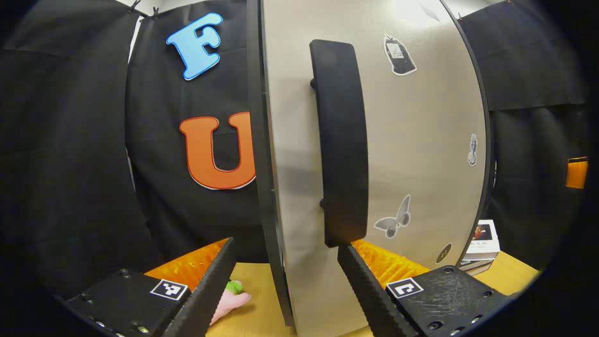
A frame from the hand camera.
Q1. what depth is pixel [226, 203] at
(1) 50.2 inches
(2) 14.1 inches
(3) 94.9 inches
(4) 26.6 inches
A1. 4

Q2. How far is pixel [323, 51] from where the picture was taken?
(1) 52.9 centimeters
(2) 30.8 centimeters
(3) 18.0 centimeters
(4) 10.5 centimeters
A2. 4

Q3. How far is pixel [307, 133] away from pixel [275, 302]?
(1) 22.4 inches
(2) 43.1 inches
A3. 1

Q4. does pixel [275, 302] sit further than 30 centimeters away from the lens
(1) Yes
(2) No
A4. 1

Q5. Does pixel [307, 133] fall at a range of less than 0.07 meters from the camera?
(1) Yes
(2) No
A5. 2

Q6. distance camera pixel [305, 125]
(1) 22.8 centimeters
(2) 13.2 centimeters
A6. 2

